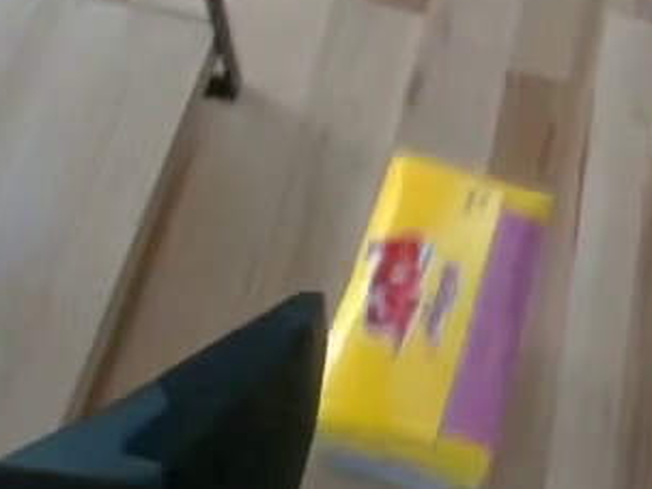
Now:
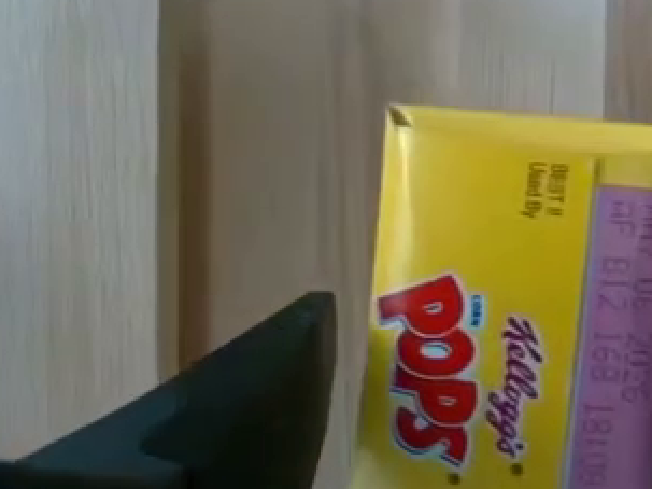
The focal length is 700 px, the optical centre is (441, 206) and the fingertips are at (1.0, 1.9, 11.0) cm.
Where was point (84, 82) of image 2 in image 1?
[111, 145]
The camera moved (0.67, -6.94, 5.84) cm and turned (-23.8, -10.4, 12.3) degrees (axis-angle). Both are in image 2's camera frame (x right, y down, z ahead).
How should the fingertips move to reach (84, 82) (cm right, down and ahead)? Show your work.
In image 1: (111, 145)
Lens distortion: small
Corrected for the turn = (111, 145) rotated by (23.8, 10.4, -12.3) degrees = (192, -94)
Parallax in y = -94 - 82 = -176 px
Pixels from centre = -94 - 206 = -300 px
Depth = (focal length × move down - pixels from centre × move ahead) / parallax = (700 × (-6.94) - (-300) × 5.84) / (-176) = (-4858 - (-1752)) / (-176) = -3106 / (-176) = 17.6 cm
Right of the camera = (x - centre x) × depth / focal length = (84 - 441) × 17.6 / 700 = -9.0 cm
Down from the camera = (y - centre y) × depth / focal length = (82 - 206) × 17.6 / 700 = -3.1 cm
From the fingertips = (right, down, depth) - fingertips = (-9.0, -3.1, 17.6) - (1.0, 1.9, 11.0) = (-10.0, -5.0, 6.6) cm
Between the fingers? no
